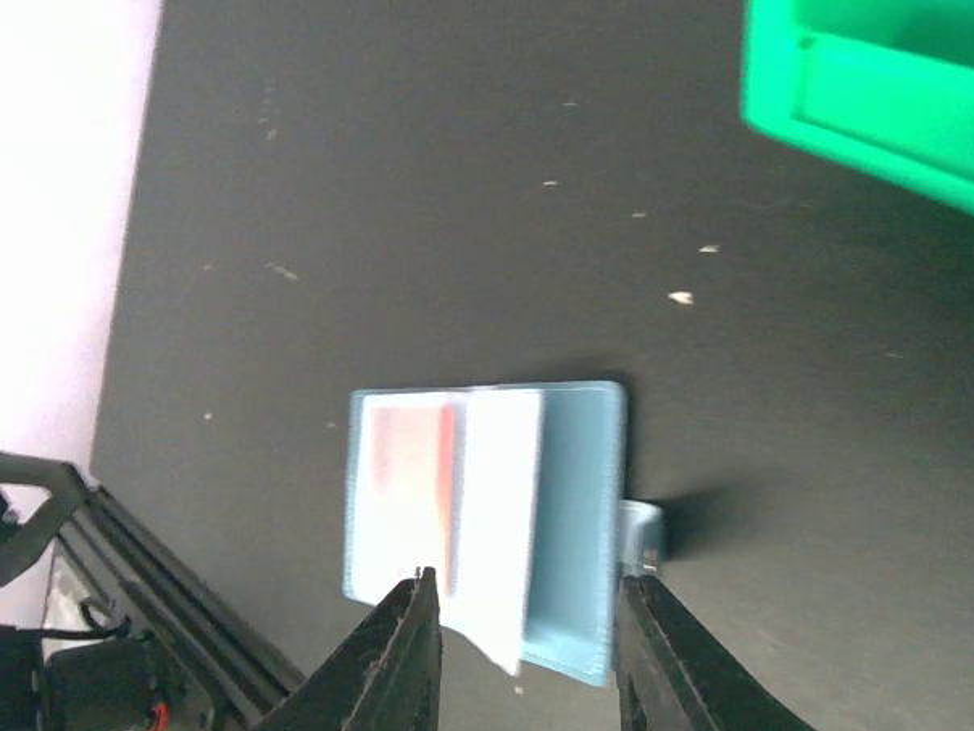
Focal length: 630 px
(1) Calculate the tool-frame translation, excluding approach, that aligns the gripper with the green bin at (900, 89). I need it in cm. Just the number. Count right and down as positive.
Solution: (8.1, -7.1)
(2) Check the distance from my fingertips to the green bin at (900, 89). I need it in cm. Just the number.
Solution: 13.6
